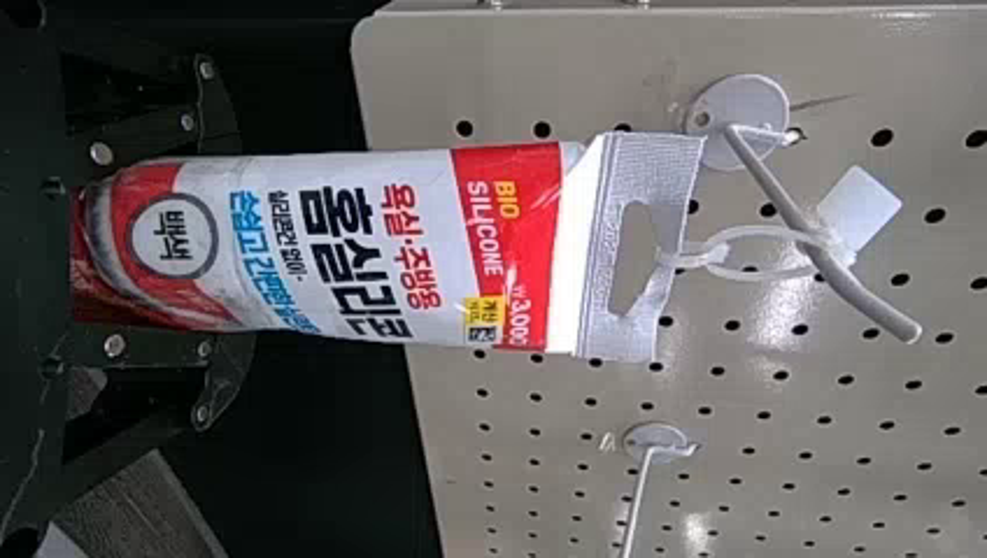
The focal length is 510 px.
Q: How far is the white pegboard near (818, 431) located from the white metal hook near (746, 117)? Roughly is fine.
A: about 18 cm
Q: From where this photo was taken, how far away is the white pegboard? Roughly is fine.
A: about 26 cm
